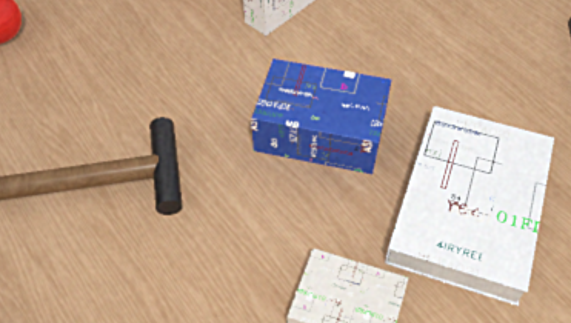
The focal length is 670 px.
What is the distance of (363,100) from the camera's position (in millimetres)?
697

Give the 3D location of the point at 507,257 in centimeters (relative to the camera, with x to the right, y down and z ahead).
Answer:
(20.5, 8.9, 61.6)

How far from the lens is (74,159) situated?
0.724 metres

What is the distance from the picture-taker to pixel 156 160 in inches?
27.19

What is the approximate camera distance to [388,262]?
0.646m

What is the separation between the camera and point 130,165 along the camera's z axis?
0.687 m

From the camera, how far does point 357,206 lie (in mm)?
686

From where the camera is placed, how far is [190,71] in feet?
2.630

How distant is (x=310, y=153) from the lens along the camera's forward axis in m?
0.706

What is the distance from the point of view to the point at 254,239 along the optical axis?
2.177 ft
